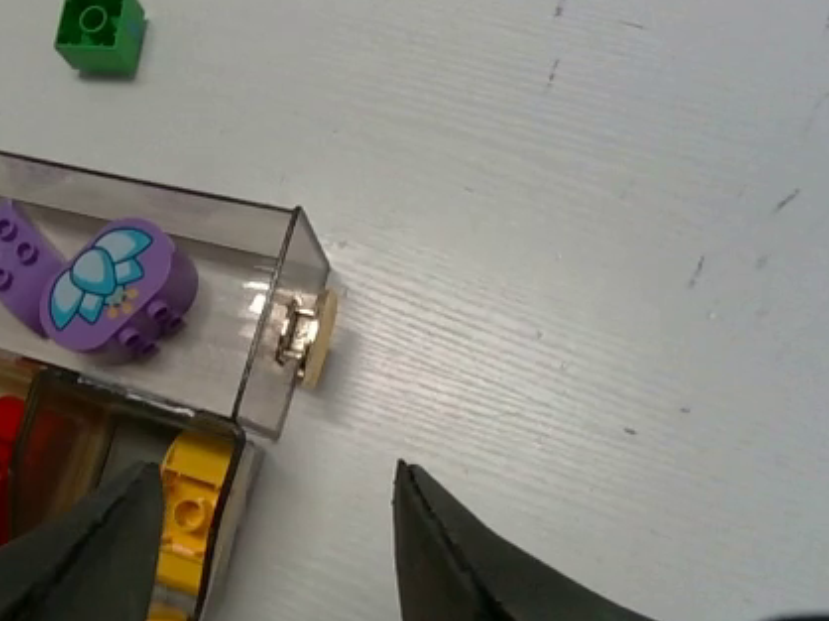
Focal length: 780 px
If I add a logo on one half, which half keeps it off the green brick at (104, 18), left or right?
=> right
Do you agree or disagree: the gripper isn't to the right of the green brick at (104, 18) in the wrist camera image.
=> disagree
